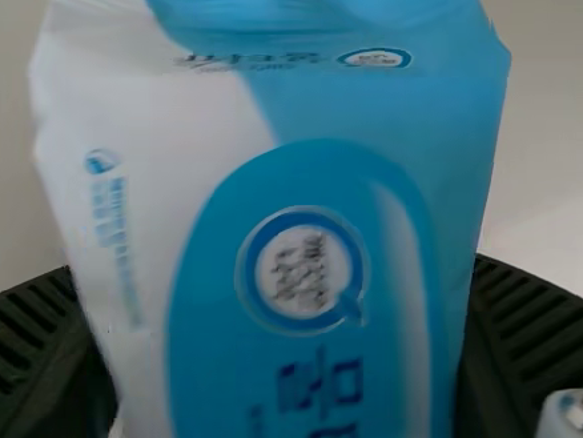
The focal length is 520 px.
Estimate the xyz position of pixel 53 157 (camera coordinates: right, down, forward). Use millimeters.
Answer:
(-35, -9, 78)

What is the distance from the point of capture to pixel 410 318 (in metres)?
0.081

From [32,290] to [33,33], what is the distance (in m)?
0.056

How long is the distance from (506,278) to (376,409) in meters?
0.039

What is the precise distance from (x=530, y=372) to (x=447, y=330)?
0.014 meters

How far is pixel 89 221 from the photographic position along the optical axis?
0.079m

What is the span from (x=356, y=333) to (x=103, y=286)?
0.040m

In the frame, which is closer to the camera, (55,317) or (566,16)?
(55,317)

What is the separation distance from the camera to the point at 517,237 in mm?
150

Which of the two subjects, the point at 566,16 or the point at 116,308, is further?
the point at 566,16

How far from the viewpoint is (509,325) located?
0.087 m

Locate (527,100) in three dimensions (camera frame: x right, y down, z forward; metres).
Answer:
(0.067, -0.033, 0.142)

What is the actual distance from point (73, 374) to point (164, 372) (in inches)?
0.55

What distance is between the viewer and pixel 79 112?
76 millimetres

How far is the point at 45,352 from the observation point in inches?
3.35

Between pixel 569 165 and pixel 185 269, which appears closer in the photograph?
pixel 185 269

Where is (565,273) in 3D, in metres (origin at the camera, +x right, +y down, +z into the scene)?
(0.085, 0.017, 0.156)

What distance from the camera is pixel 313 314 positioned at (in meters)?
0.079

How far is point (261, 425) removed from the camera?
8.2 cm

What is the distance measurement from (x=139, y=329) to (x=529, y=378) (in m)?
0.060

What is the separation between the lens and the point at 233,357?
80 millimetres
